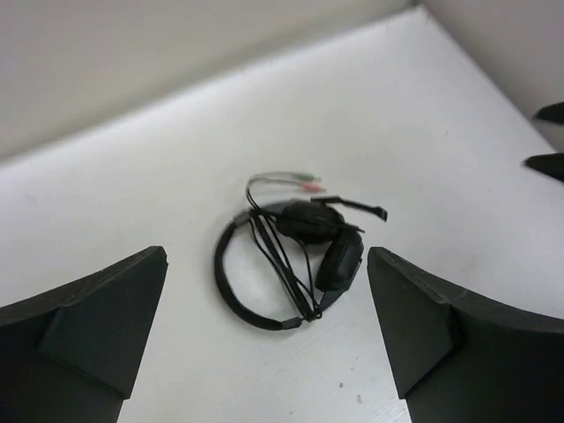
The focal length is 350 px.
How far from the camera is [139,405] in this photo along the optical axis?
411mm

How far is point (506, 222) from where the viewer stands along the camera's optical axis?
22.72 inches

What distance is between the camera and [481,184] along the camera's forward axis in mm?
600

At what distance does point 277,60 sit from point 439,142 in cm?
33.6

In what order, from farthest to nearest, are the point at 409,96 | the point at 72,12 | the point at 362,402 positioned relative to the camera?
the point at 409,96, the point at 362,402, the point at 72,12

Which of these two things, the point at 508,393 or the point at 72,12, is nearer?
the point at 508,393

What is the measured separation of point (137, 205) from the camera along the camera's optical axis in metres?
0.505

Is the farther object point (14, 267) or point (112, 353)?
point (14, 267)

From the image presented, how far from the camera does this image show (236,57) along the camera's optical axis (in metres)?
0.586

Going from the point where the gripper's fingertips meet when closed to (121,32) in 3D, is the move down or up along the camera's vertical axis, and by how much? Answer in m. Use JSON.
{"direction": "up", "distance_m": 0.248}

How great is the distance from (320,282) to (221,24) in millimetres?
402

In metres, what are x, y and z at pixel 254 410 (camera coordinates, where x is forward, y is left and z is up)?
(0.426, 0.037, -0.241)

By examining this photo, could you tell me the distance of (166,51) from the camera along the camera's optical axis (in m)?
0.492

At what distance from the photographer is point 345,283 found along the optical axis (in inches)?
17.79

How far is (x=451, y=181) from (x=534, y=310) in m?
0.236

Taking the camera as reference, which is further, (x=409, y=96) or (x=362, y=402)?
(x=409, y=96)

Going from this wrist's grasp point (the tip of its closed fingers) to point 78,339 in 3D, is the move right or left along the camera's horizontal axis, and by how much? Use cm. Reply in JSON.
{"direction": "left", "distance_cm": 4.7}

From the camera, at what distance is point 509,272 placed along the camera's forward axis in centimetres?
54.2

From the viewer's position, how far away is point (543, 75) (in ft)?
2.093

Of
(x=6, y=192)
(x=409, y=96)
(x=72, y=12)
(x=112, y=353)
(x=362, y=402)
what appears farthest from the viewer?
(x=409, y=96)

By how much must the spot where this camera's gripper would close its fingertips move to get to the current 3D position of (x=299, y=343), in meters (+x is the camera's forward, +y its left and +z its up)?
(0.314, -0.026, -0.154)

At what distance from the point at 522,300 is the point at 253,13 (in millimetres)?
607

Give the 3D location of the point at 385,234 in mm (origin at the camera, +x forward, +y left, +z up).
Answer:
(539, -159, -29)

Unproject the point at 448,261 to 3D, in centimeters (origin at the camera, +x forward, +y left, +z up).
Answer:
(53.6, -25.8, -7.0)

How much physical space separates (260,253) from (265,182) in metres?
0.116

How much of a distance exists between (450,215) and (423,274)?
1.690ft

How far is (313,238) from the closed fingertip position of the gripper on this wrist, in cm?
32.6
